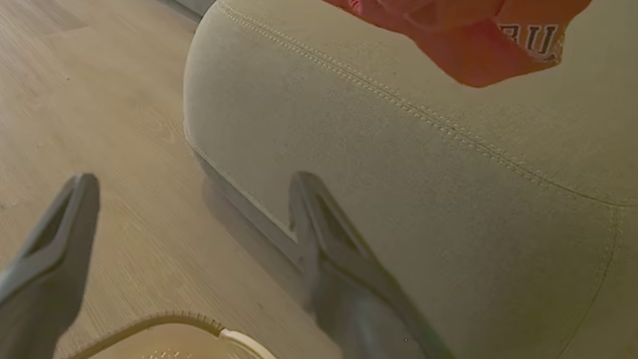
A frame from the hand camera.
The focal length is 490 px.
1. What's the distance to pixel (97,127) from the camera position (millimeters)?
883 millimeters
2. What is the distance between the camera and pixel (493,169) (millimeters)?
440 millimeters
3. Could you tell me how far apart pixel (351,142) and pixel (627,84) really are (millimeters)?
259 millimeters
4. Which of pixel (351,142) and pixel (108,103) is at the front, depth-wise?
Pixel (351,142)
